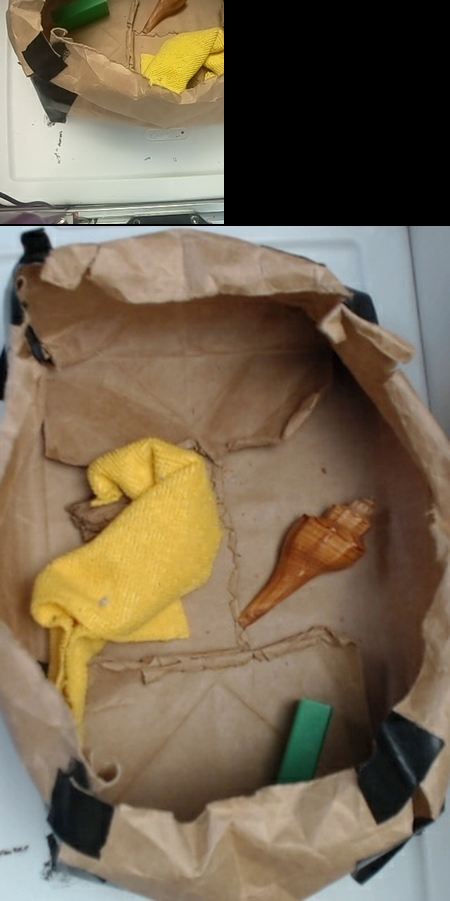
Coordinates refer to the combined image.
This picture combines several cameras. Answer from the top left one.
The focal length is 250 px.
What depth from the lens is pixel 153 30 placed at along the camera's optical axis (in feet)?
0.983

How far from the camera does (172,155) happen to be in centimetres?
27.2

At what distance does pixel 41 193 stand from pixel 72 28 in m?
0.190

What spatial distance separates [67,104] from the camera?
237 mm

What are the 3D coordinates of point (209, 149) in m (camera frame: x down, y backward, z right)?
(0.040, -0.269, 0.107)

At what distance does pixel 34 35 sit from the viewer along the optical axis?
0.180 meters

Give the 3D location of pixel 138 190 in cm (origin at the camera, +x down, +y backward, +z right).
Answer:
(8.6, -27.0, 2.8)

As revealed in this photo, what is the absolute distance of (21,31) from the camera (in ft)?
0.613

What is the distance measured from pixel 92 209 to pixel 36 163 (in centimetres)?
8.2

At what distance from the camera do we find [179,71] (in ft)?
0.829

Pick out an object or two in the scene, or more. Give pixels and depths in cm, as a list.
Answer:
- white bench (169, 160): 27.2 cm

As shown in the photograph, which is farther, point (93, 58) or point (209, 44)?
point (209, 44)

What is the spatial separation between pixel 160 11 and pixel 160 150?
0.157 meters

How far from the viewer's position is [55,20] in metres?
0.285

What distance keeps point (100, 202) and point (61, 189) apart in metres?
0.046

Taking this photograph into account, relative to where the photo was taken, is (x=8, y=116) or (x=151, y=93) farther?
(x=8, y=116)

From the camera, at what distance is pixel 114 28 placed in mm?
302

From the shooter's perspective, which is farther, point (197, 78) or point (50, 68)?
point (197, 78)
